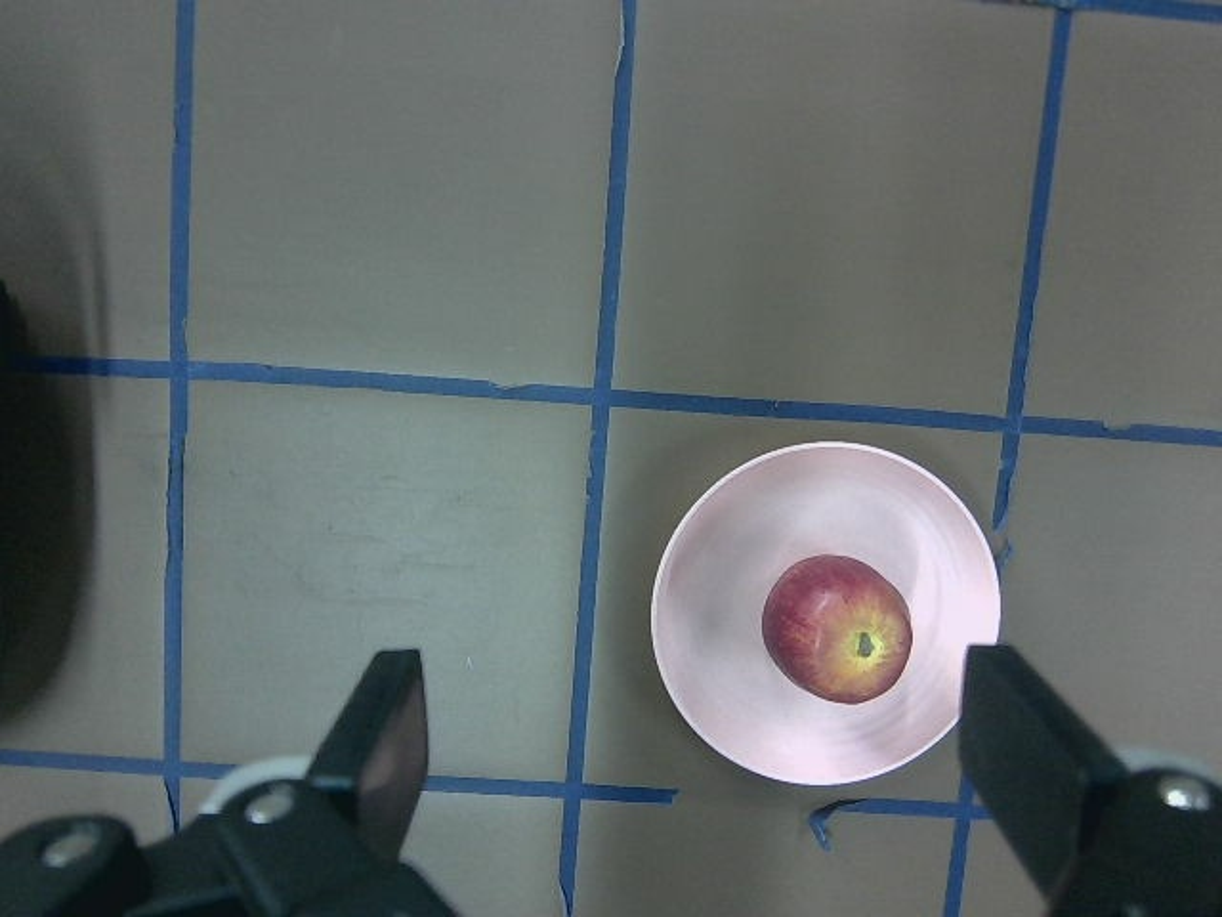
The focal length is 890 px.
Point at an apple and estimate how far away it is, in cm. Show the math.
Position in the image: (835, 633)
Opposite edges: (769, 594), (906, 663)
Size in the image = √((906 - 769)² + (663 - 594)²) = 153 px
Actual size ≈ 7.8 cm
Depth = focal length × actual size / size in the image = 890 × 7.8 / 153 = 45.4 cm
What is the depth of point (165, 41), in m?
0.480
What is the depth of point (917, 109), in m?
0.496
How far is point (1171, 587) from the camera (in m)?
0.532
